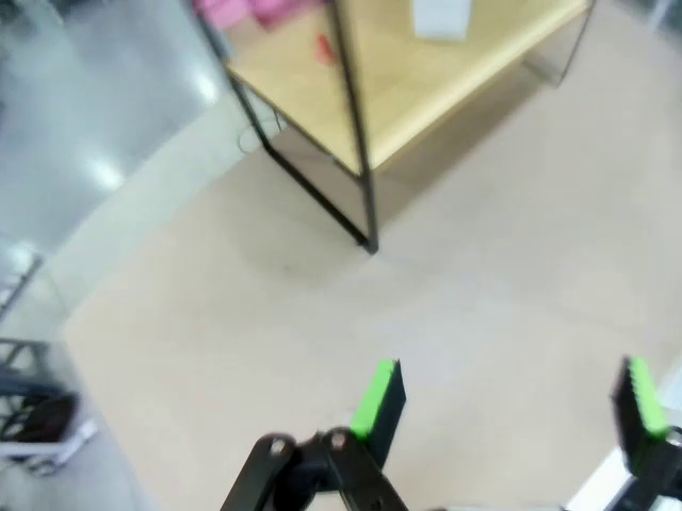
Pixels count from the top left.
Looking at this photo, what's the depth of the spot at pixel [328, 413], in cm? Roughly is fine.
about 38 centimetres

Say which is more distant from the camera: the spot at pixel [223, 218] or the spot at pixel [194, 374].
the spot at pixel [223, 218]

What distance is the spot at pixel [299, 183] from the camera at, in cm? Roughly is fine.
about 47 centimetres

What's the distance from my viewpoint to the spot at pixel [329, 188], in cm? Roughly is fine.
about 48 centimetres

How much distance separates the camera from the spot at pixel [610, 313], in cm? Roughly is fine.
about 45 centimetres

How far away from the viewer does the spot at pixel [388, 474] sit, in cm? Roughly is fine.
about 37 centimetres

